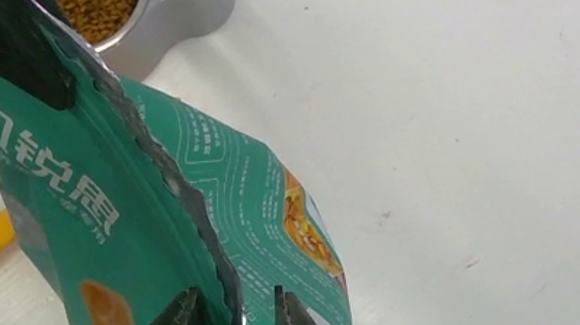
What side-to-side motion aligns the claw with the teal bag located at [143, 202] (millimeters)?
left 26mm
